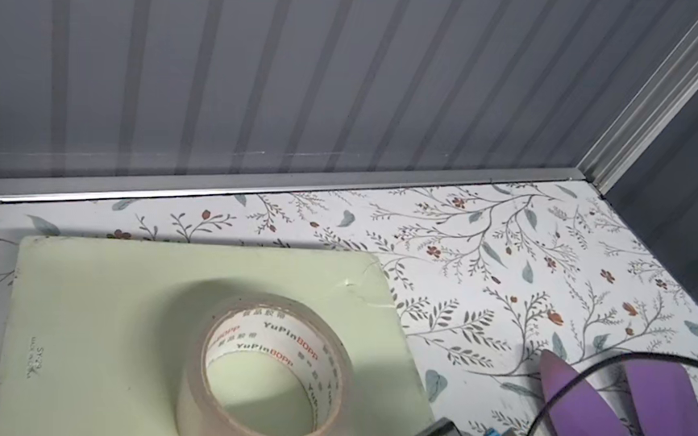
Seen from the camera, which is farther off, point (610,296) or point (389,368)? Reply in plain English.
Point (610,296) is more distant.
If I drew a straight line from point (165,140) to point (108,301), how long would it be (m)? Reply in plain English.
Just about 0.192 metres.
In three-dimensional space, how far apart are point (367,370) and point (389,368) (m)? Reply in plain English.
Roughly 0.017 metres in a straight line.
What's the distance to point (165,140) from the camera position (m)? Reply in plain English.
Somewhere near 0.481 metres.
